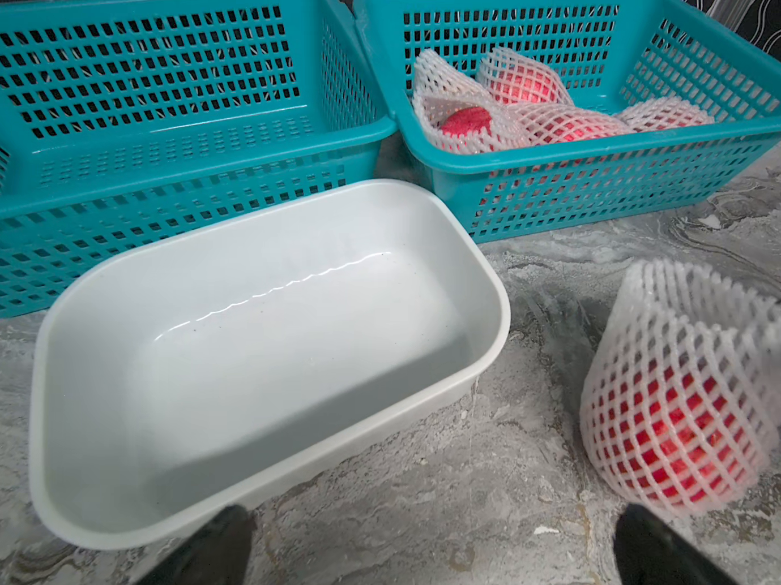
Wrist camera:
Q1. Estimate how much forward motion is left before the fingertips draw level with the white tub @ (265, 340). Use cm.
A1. 17.5

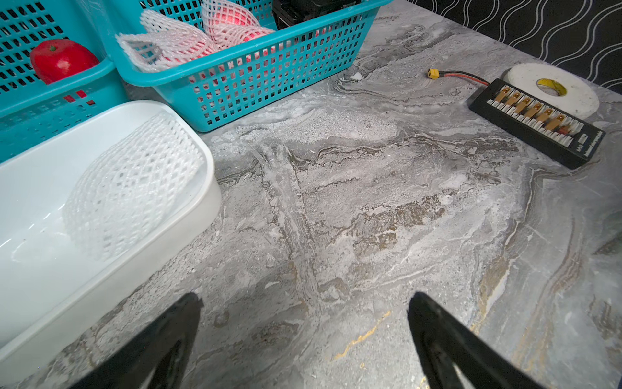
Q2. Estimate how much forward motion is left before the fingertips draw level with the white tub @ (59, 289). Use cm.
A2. 8.0

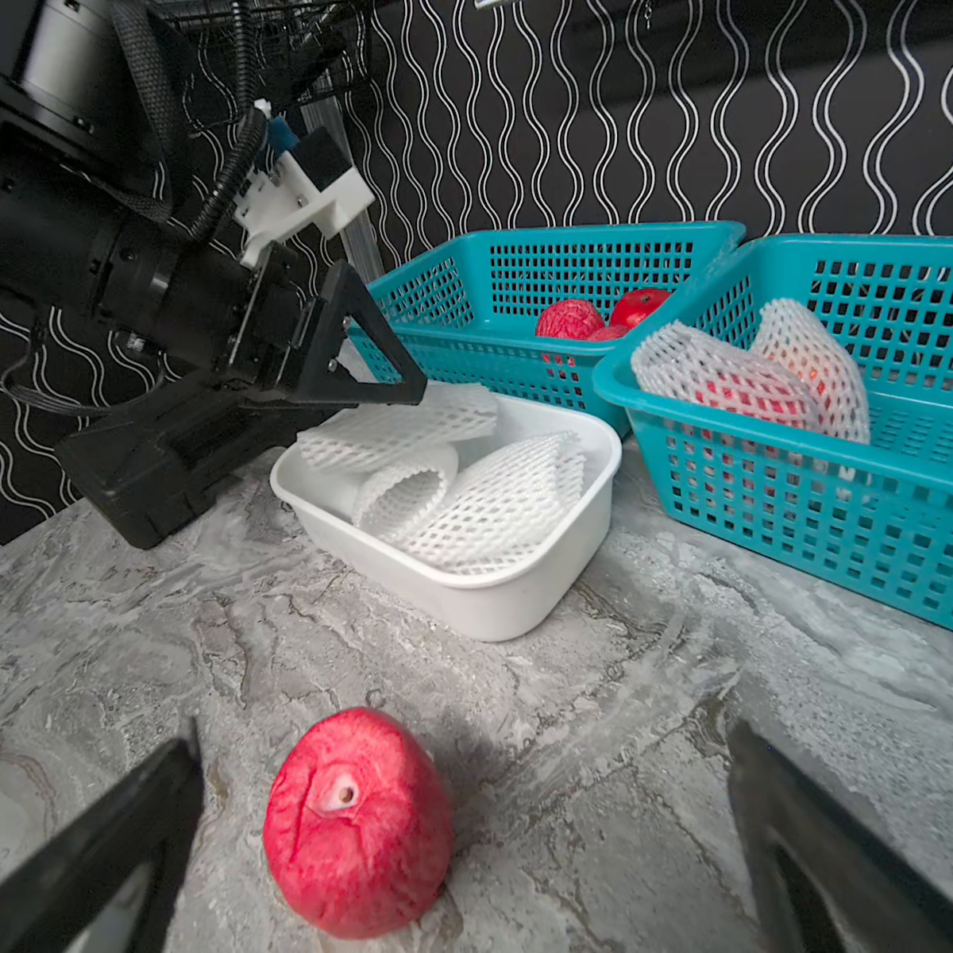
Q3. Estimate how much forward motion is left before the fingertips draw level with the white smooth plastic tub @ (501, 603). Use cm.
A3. 16.2

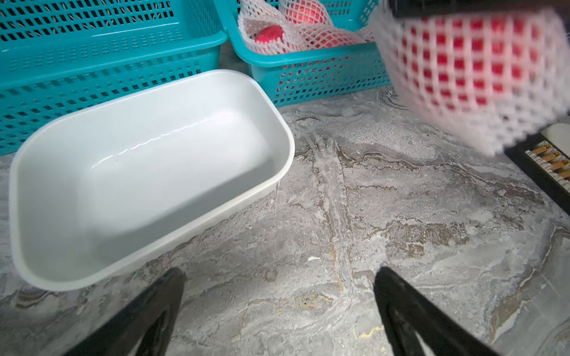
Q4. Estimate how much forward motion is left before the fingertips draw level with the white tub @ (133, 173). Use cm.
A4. 15.4

